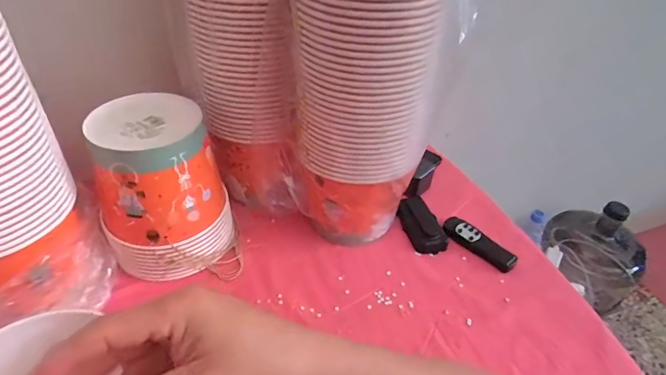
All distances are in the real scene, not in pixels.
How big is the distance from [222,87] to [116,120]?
130mm

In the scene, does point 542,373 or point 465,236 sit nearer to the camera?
point 542,373

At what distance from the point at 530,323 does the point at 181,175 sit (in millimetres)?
467

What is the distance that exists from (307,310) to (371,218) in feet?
0.486

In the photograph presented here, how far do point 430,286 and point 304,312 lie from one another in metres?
0.177

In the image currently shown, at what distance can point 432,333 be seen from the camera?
0.520 metres

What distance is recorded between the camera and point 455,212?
0.720 metres

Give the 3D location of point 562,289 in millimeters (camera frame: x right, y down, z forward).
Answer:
(307, 137, 563)

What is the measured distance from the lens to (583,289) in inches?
45.30

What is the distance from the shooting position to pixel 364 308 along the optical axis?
54.3cm

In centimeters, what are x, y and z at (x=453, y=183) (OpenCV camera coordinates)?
(21.4, -0.7, 74.7)

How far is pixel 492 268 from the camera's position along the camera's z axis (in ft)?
1.988

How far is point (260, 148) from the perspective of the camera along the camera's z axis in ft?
1.887

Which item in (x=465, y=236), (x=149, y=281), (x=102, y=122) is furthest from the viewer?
(x=465, y=236)

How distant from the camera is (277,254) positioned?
23.74 inches

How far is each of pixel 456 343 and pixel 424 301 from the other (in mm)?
67

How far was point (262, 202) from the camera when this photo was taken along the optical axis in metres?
0.631

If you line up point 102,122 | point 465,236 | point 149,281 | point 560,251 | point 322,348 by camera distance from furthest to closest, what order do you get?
point 560,251
point 465,236
point 149,281
point 102,122
point 322,348

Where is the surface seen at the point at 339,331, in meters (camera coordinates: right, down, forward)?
(0.008, 0.178, 0.520)

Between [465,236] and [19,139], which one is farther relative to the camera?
[465,236]

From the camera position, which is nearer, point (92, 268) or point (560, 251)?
point (92, 268)

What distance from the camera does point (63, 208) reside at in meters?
0.471

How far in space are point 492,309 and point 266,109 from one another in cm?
39.5
